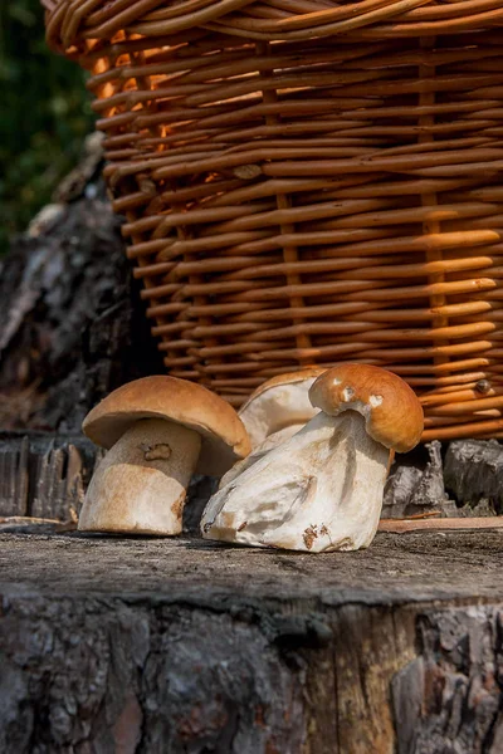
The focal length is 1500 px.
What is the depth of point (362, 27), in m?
0.718
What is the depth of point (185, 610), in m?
0.574
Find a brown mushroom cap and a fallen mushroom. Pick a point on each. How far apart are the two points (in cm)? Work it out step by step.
Brown mushroom cap: pixel (176, 411), depth ≈ 71.2 cm
Fallen mushroom: pixel (322, 468), depth ≈ 69.1 cm
Offset across the image ≈ 7.3 cm
Depth offset = 71.2 − 69.1 = 2.1 cm
Distance = √(offset across the image² + depth offset²) = √(7.3² + 2.1²) = 7.6 cm
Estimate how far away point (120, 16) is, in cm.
76.1
